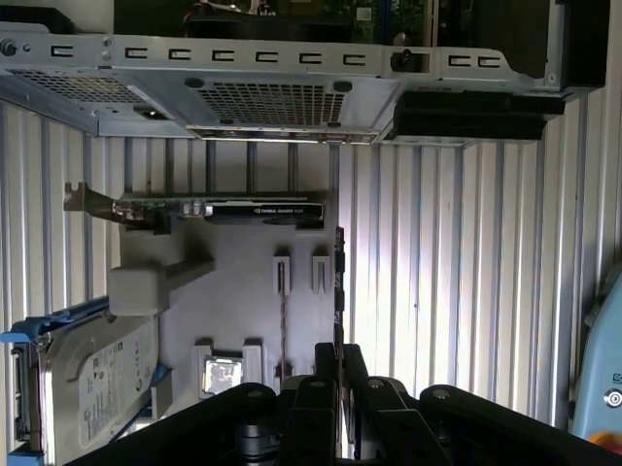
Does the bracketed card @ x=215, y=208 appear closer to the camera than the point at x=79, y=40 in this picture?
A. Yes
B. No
B
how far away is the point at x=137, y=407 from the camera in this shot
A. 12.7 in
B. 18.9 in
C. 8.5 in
A
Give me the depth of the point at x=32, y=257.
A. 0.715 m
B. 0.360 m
B
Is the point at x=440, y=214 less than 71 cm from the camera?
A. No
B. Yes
B
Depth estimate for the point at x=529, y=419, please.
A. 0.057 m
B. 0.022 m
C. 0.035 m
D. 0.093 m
D
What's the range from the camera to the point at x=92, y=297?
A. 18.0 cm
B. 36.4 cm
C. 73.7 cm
B
